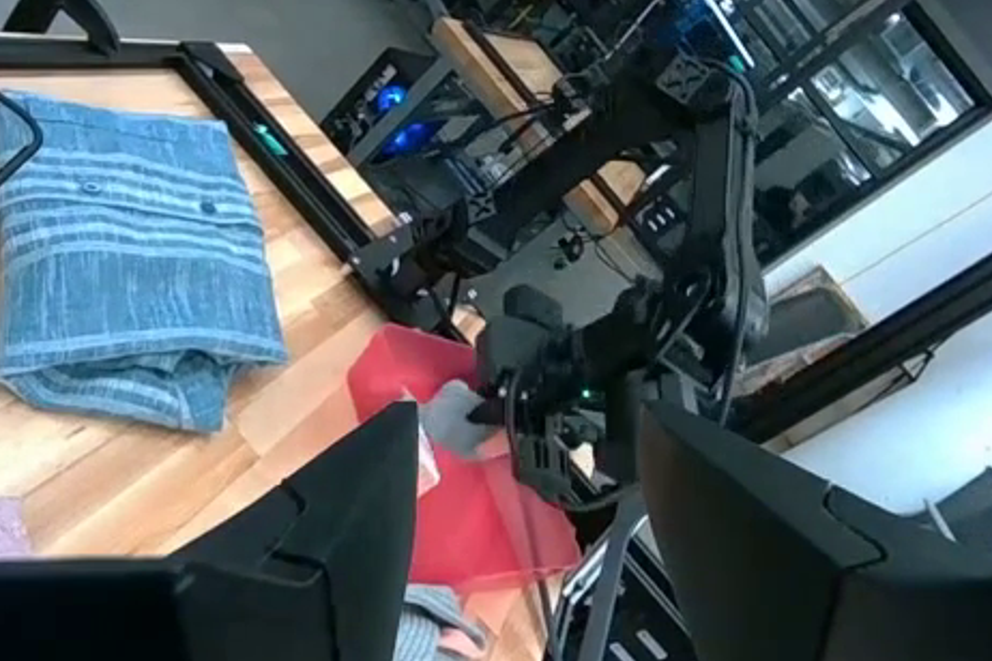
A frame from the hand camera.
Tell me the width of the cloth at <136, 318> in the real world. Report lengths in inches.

7.9 in

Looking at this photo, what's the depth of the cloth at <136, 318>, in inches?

Estimated at 19.4 in.

